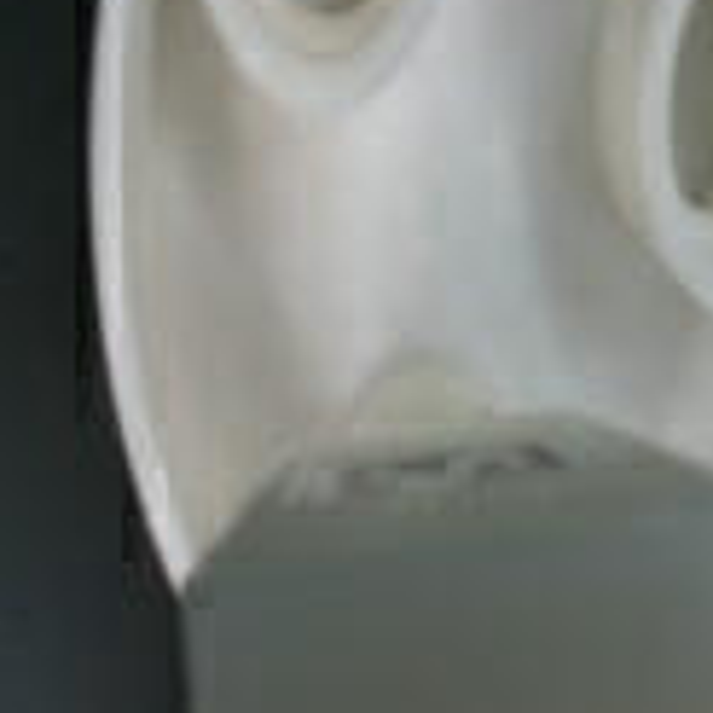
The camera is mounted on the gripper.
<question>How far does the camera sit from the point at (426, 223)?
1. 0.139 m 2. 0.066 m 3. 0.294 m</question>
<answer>1</answer>
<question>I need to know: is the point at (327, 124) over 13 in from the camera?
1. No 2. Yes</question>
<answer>1</answer>
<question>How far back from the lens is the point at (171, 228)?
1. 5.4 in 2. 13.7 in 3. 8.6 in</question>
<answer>1</answer>
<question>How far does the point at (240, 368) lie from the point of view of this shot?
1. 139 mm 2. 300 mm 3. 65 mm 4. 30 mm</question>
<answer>1</answer>
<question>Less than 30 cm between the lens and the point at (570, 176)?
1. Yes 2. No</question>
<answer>1</answer>
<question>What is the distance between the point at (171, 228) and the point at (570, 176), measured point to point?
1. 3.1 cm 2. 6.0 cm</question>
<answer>2</answer>
